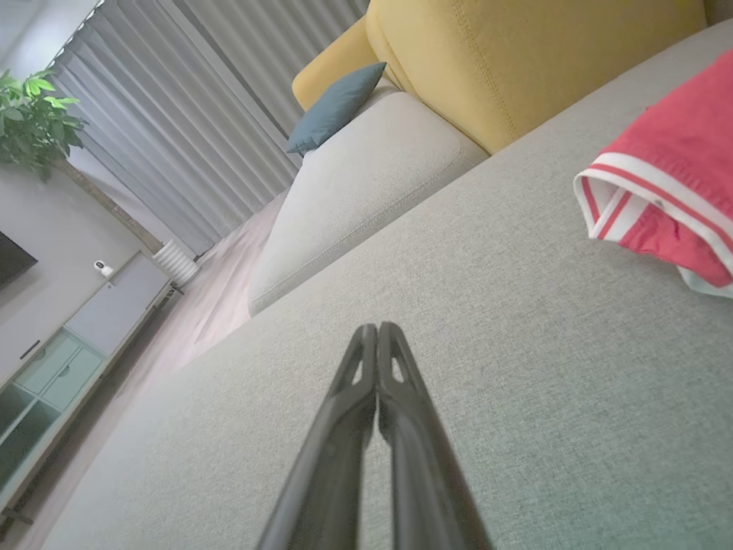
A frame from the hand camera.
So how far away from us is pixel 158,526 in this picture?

0.31 metres

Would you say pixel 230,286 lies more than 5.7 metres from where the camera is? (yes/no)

no

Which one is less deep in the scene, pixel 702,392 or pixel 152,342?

pixel 702,392

